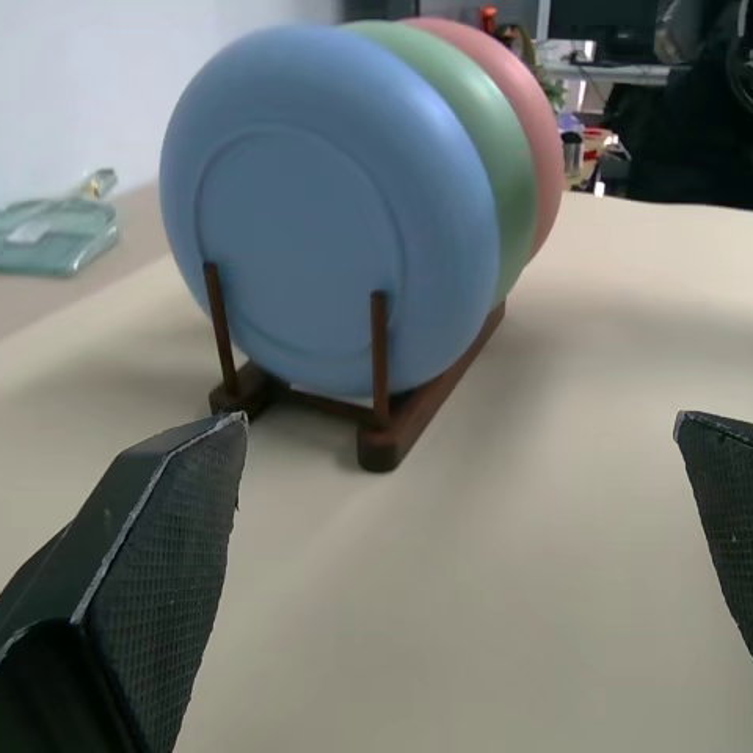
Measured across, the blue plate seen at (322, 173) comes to seventeen centimetres.
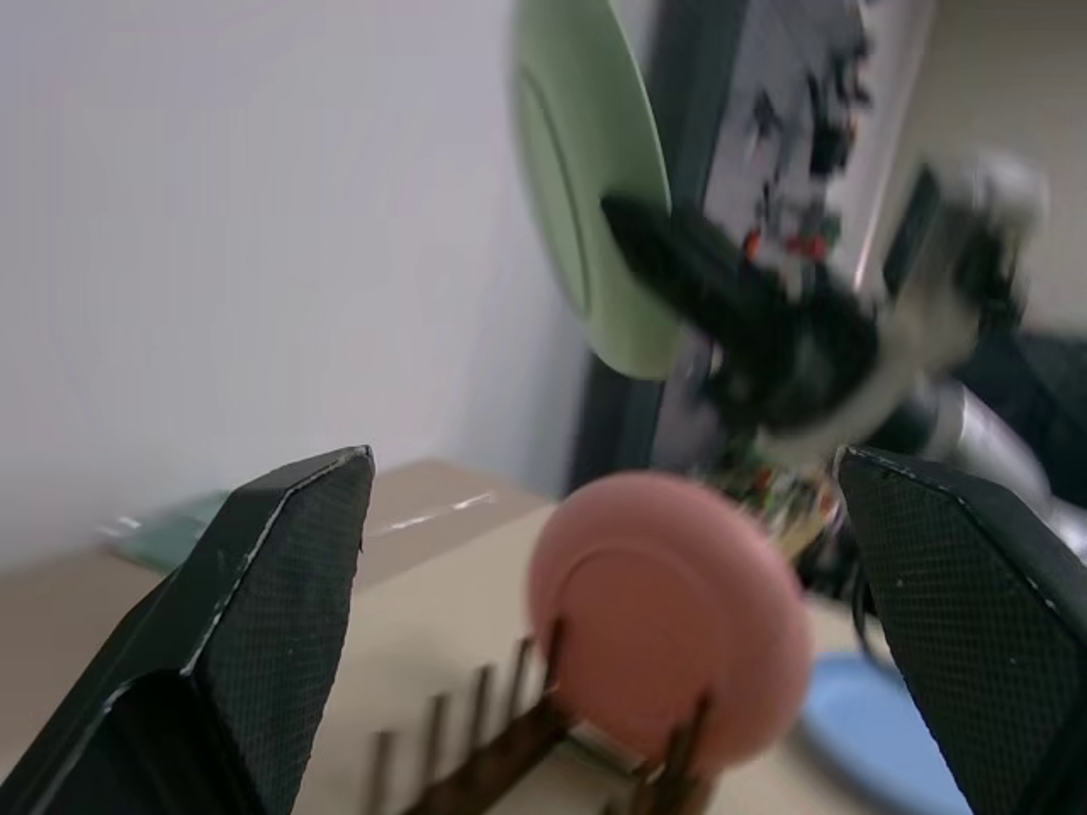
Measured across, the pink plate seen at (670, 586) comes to eighteen centimetres.
